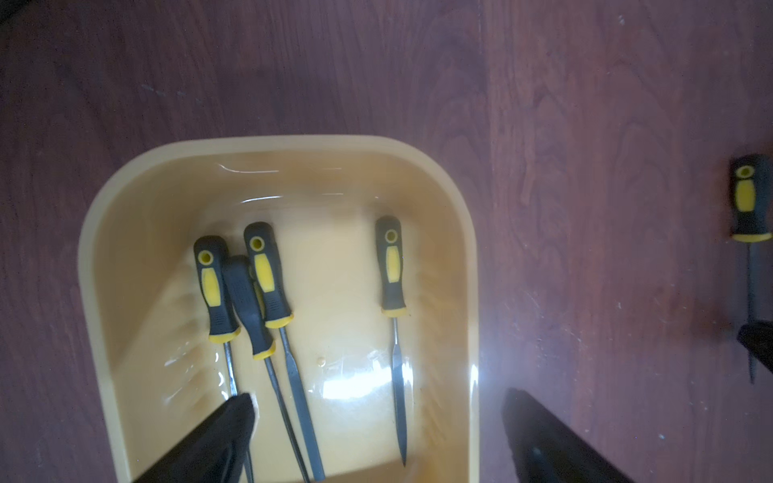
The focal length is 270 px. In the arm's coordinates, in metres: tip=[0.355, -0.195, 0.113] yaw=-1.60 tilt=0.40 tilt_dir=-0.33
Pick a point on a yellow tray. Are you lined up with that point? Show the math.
Yellow tray: at (318, 185)
Going straight down, the gripper lands at: (364, 309)
Error right in the picture ≈ -0.029 m
Error up in the picture ≈ 0.081 m
Picture right, in the arm's axes = (cos(yaw), sin(yaw)) = (cos(-1.60), sin(-1.60)) = (-0.029, -1.000)
Picture up, in the arm's axes = (-sin(yaw), cos(yaw)) = (1.000, -0.029)
Move = error right × picture right + error up × picture up = -0.029 × (-0.029, -1.000) + 0.081 × (1.000, -0.029) = (0.082, 0.027) m
Goal = tip + move = (0.355, -0.195) + (0.082, 0.027) = (0.437, -0.168) m
Distance to move = √(0.082² + 0.027²) = 0.086 m
Lined up (within 0.02 m)? 0.086 ≥ 0.02, so no
